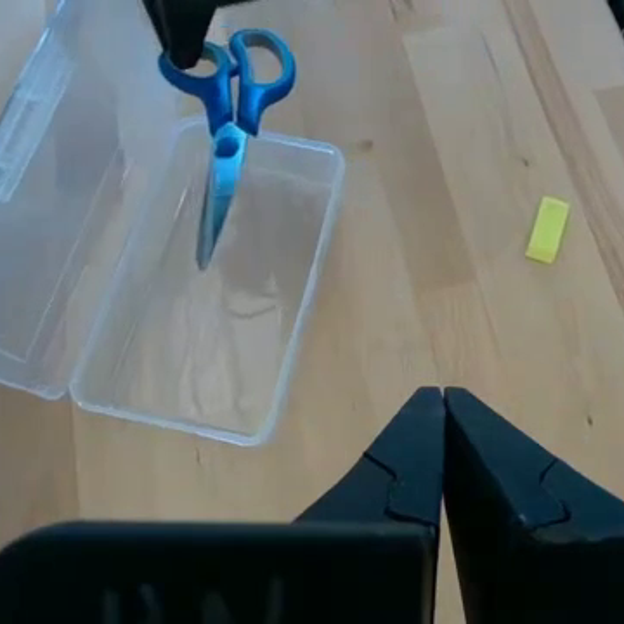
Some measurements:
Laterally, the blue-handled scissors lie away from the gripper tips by 10.7 cm to the left.
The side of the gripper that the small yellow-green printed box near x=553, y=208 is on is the right.
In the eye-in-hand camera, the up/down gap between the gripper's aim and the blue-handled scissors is 7.0 cm up.
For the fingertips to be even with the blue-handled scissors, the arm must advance 22.4 cm.
